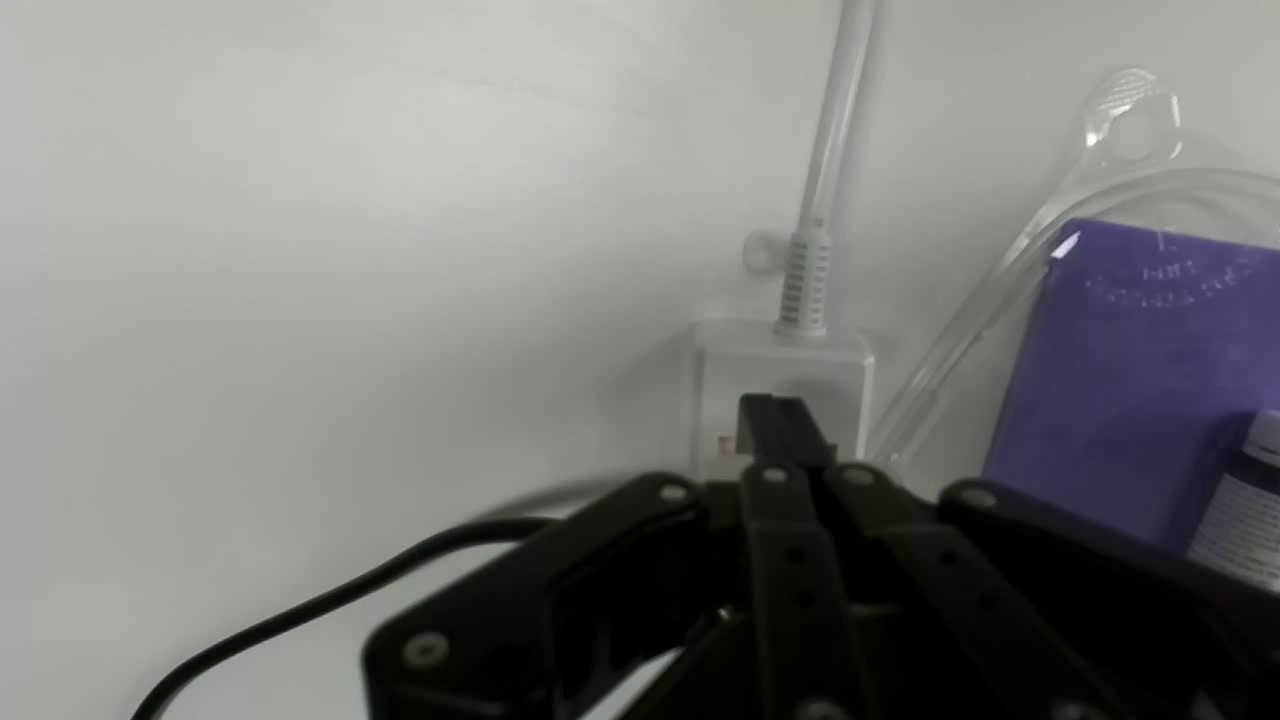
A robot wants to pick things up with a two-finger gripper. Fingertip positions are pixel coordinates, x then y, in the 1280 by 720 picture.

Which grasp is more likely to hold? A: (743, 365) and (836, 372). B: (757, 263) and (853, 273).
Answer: B

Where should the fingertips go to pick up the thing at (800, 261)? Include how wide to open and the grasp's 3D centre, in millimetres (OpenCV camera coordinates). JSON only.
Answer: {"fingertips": [[748, 261], [861, 280]], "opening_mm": 35, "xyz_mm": [49, -28, 226]}

